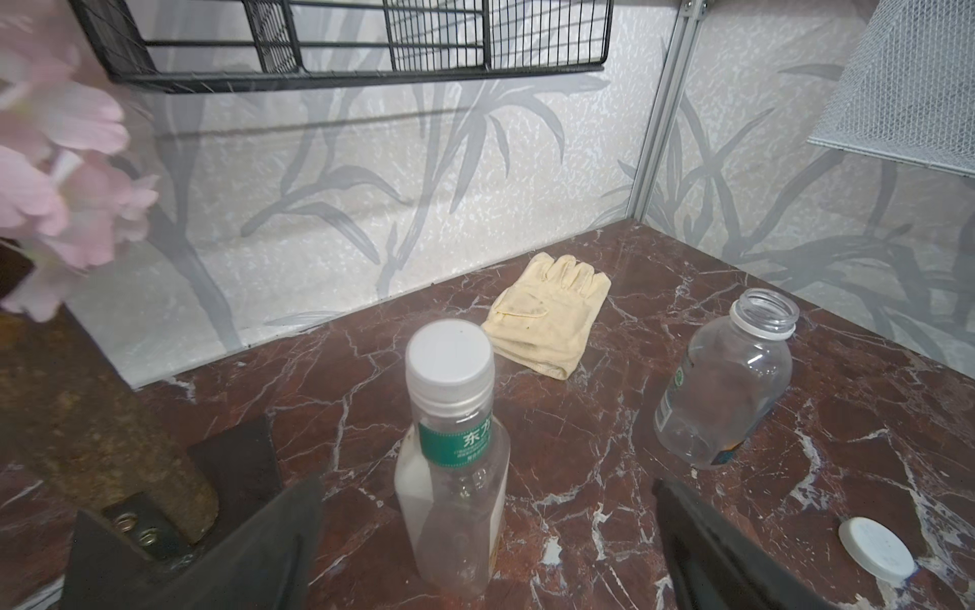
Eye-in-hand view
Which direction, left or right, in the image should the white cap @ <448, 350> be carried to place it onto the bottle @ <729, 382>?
right
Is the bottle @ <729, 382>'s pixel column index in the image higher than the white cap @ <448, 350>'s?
yes
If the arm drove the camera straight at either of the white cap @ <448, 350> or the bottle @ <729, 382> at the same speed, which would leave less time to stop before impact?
the white cap
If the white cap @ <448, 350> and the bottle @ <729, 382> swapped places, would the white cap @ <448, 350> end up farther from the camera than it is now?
yes
